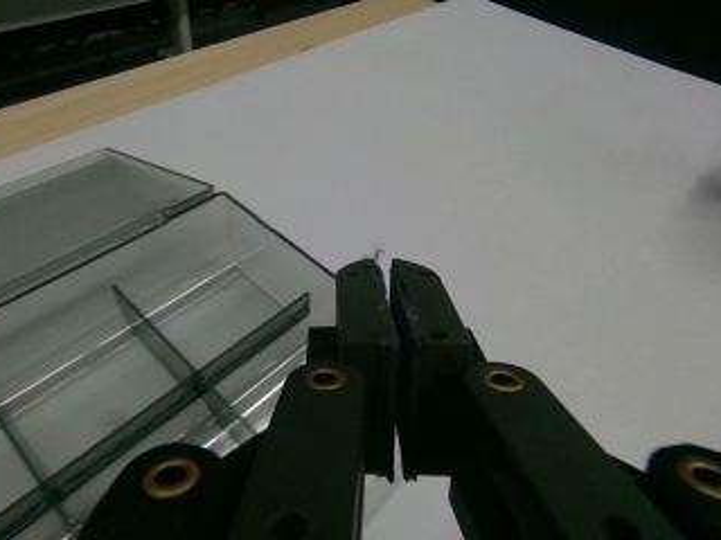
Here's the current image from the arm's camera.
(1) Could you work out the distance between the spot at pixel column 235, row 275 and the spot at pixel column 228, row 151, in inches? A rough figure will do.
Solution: 5 in
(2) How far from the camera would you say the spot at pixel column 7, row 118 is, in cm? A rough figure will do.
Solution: 35 cm
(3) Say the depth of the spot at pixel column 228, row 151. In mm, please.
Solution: 327 mm
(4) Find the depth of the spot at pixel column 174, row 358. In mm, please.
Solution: 192 mm
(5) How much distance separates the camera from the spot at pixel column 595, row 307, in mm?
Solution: 276 mm
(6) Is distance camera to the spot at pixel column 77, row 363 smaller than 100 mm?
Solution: no
